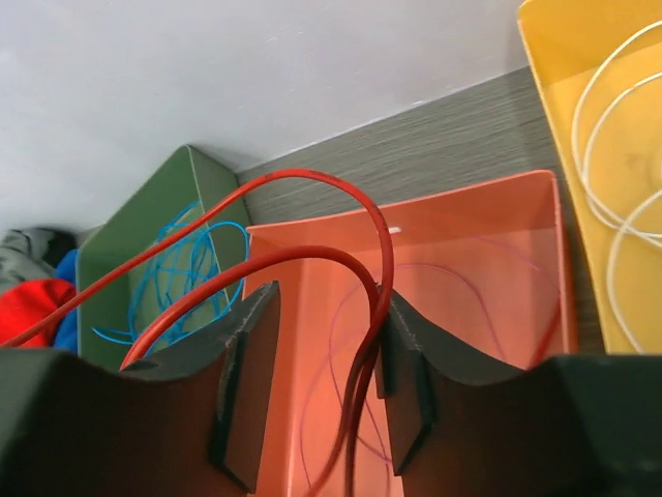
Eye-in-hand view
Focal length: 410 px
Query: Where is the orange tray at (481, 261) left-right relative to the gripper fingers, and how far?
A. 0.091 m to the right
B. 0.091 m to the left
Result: A
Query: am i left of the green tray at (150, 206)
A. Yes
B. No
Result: B
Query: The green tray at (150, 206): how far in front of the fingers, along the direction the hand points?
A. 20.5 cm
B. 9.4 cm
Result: A
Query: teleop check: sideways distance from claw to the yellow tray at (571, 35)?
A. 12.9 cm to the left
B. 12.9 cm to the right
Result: B
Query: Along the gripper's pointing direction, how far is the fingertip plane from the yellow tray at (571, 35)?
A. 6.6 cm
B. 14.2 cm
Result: B
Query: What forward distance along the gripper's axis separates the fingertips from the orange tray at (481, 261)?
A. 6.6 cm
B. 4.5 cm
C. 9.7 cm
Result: A
